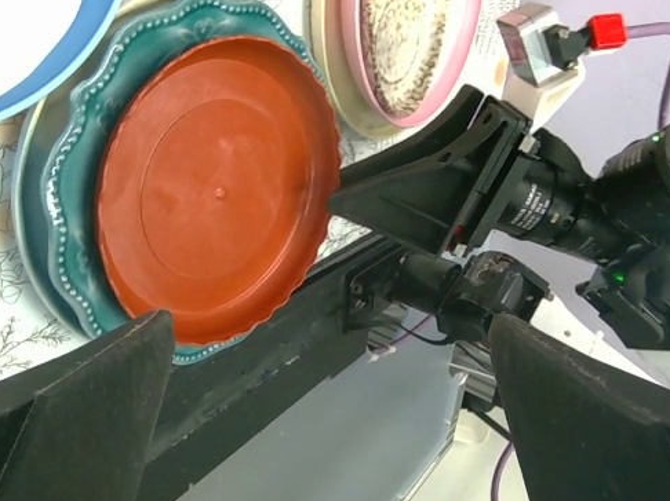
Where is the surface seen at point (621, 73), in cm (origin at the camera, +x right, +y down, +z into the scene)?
(34.2, -21.2, 64.4)

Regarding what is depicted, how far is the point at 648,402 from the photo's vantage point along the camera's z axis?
8.3cm

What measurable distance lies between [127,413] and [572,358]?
0.093 meters

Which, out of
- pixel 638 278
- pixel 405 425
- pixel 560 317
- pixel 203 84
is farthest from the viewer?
pixel 405 425

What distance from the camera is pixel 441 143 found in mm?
368

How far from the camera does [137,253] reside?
10.80 inches

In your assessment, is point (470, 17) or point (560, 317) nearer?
point (470, 17)

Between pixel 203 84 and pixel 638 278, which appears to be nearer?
pixel 203 84

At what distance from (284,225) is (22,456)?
11.53 inches

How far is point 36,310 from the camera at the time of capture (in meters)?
0.268

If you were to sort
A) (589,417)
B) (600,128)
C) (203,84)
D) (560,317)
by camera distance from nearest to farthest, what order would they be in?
(589,417), (203,84), (560,317), (600,128)

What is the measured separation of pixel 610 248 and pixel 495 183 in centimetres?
10.0

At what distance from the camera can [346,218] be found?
13.87 inches

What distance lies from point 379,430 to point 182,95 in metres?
0.565

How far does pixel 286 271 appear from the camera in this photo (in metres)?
0.370

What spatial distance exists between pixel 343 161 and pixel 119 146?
23.4 cm

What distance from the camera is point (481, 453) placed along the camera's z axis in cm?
276.3

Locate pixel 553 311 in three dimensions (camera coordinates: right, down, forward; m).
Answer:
(0.206, 0.058, 0.508)

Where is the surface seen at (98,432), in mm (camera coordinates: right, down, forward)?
(-45, 35, 102)

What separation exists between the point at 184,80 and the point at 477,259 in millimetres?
350

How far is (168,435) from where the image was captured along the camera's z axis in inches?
14.88

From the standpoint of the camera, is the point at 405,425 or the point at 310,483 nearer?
the point at 310,483

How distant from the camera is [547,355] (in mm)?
109
